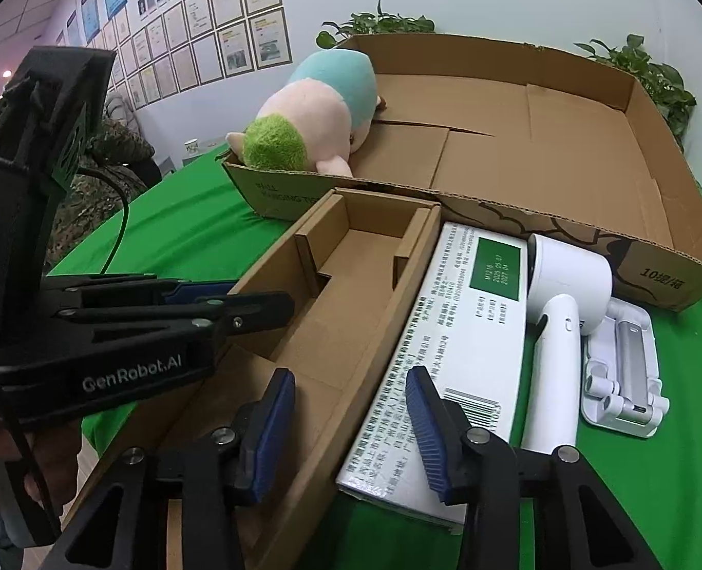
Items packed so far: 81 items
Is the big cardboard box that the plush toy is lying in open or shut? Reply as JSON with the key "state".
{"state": "open"}
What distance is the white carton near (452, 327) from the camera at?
6.0 inches
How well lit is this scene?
Brightly and evenly lit
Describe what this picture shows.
Black gripper jaws reach over a green-covered table holding cardboard trays, a white box with printed text, a white handheld device, a small white stand-like item and a plush toy.
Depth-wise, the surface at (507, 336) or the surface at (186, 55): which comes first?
the surface at (507, 336)
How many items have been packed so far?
So far, 81 items have been packed.
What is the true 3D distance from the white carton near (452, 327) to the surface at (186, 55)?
92.1 inches
